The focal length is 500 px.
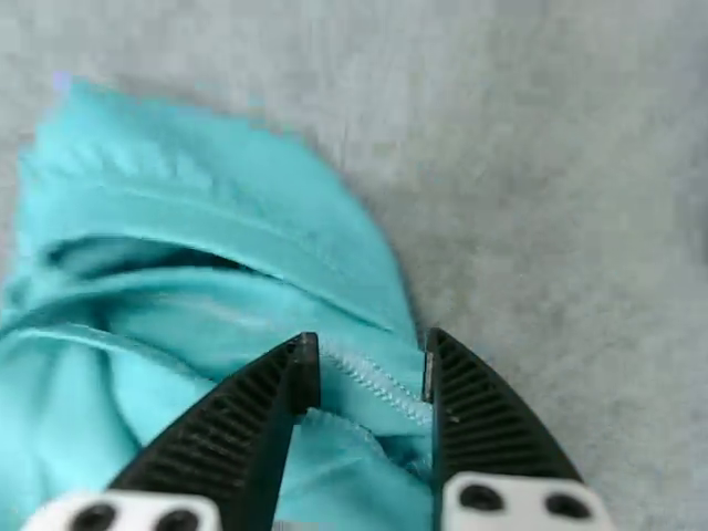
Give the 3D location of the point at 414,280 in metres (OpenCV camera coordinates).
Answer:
(0.028, 0.008, 0.199)

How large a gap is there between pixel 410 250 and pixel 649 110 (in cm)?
11.5

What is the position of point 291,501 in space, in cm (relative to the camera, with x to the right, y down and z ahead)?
(-1.5, 7.0, 14.6)

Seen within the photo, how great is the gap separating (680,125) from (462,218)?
0.10 m

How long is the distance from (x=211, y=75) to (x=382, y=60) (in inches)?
2.57

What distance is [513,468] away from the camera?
0.272 feet

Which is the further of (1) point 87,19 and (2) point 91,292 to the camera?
(1) point 87,19

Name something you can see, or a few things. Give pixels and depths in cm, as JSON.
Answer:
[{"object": "teal shirt", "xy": [222, 288], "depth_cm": 16.0}]

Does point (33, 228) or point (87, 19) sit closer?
point (33, 228)

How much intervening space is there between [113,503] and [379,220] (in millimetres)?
142

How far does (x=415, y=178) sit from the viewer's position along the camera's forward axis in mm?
198

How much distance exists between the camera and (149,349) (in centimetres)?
15.6

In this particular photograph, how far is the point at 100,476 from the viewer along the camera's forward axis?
0.498 feet

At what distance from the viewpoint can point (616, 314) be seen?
0.21 meters

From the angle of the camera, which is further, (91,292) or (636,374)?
(636,374)

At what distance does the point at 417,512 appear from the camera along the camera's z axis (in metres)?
0.15

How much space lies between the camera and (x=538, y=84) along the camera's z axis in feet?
0.67

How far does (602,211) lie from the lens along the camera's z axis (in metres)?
0.21
